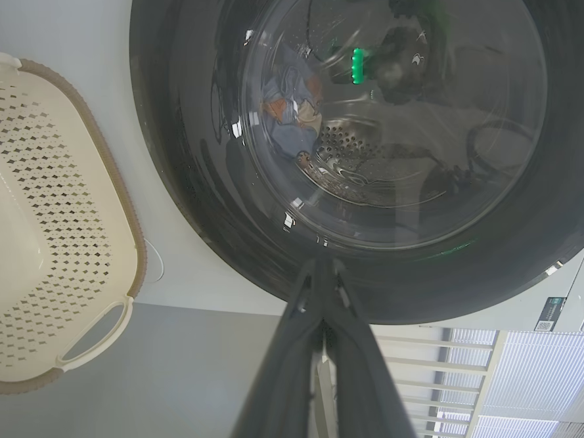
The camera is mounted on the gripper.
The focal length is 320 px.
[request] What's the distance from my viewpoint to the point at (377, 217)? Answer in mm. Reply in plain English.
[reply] Measured from the camera, the point at (377, 217) is 359 mm away.
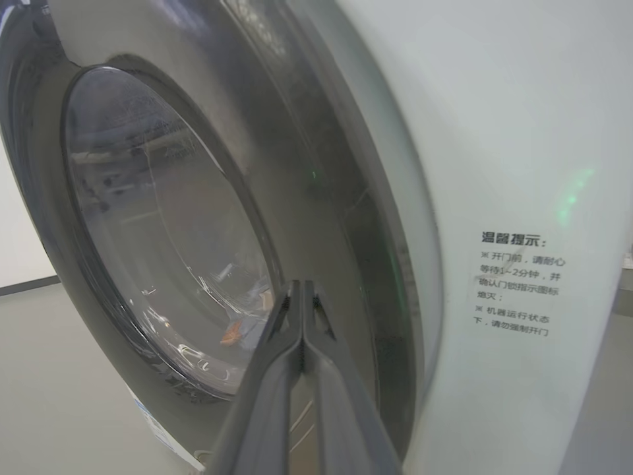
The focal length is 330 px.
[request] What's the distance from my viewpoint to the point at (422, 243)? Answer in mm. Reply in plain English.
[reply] Measured from the camera, the point at (422, 243) is 115 mm away.
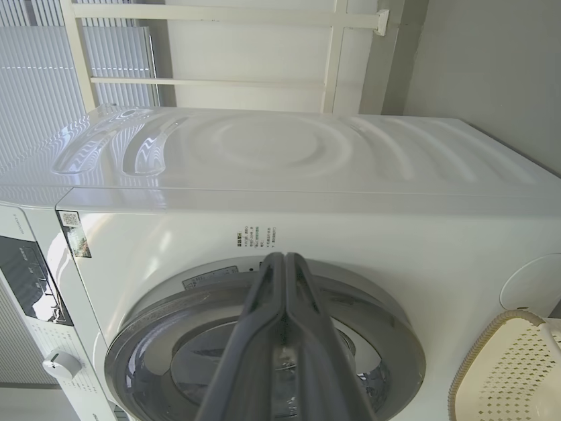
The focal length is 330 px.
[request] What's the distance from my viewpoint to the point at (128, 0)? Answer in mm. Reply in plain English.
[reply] Measured from the camera, the point at (128, 0) is 863 mm away.
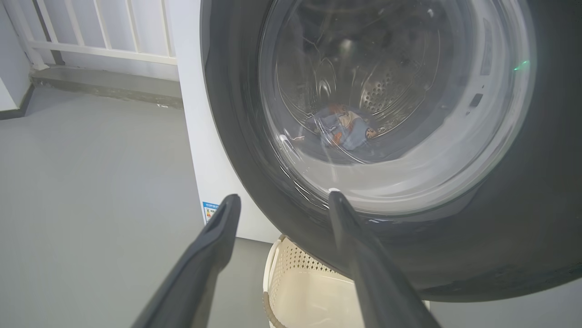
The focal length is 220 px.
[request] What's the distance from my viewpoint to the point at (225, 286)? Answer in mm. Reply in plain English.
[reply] Measured from the camera, the point at (225, 286) is 493 mm away.
